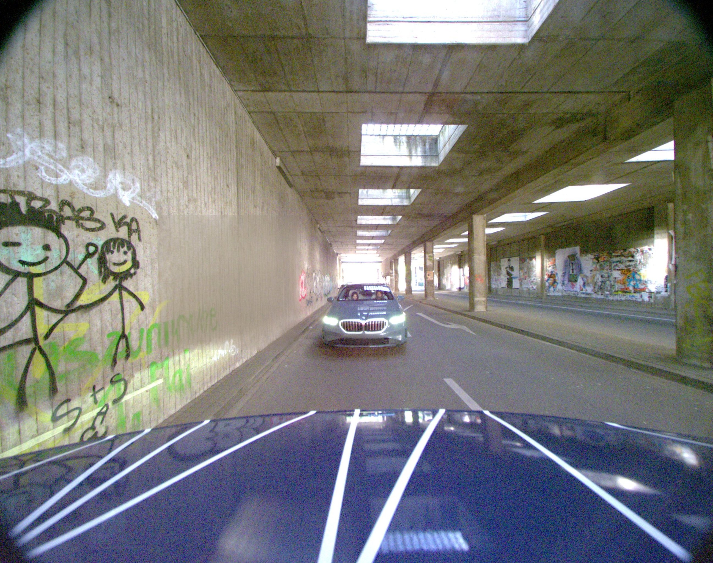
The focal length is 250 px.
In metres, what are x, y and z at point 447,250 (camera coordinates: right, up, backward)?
(10.15, 3.87, -28.35)

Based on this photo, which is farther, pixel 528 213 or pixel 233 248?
pixel 528 213

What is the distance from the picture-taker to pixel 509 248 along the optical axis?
21764 millimetres

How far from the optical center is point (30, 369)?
1643mm

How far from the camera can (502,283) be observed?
22.8 metres

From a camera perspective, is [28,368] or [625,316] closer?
[28,368]

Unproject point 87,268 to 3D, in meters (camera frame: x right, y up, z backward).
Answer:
(-2.17, 0.12, -2.01)

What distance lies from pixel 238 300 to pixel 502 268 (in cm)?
2391

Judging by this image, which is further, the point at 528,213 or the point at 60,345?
the point at 528,213

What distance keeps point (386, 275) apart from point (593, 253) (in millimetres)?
27254

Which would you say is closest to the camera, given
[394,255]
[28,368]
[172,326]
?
[28,368]

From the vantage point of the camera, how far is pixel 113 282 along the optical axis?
2.21 metres

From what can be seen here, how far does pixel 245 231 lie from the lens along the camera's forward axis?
492 centimetres

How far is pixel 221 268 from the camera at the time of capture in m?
3.98

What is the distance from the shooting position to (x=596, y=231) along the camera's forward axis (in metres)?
13.8

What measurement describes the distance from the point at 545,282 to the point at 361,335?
1825cm

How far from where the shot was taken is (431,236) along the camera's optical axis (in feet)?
52.8

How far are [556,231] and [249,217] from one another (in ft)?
62.3

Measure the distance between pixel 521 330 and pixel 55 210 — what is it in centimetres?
896

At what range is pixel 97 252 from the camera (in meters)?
2.09

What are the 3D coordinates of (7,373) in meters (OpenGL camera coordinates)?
(-2.14, -0.54, -1.53)

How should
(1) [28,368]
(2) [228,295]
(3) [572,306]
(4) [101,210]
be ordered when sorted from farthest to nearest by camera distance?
(3) [572,306]
(2) [228,295]
(4) [101,210]
(1) [28,368]

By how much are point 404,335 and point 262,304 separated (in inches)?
127
